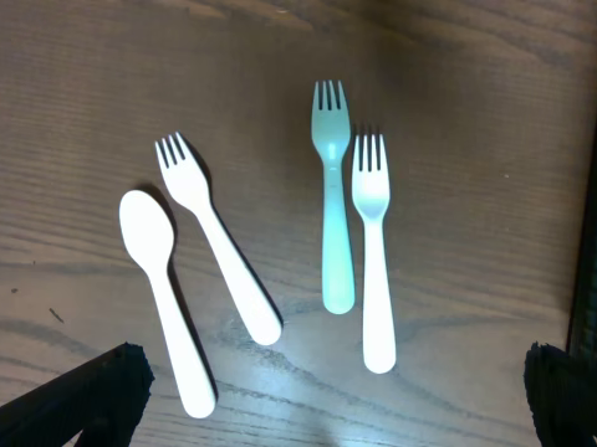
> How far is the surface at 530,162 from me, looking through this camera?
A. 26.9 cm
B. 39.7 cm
A
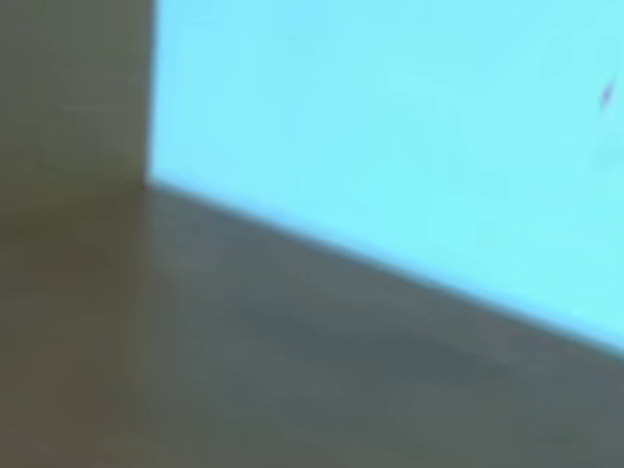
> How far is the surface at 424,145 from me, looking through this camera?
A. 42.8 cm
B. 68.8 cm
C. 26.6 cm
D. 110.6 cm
B
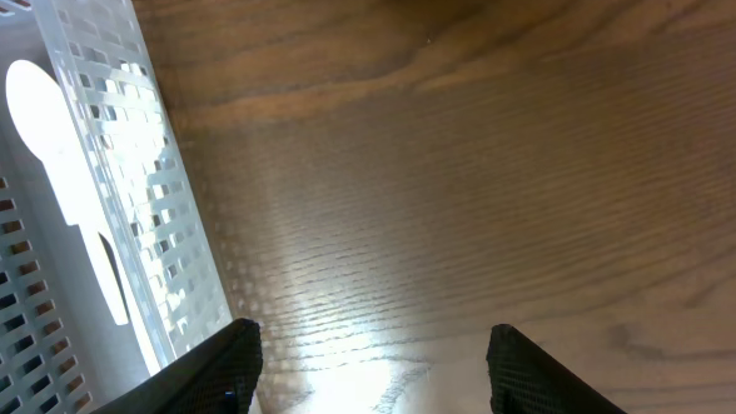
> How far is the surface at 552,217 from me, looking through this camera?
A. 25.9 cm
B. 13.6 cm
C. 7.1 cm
A
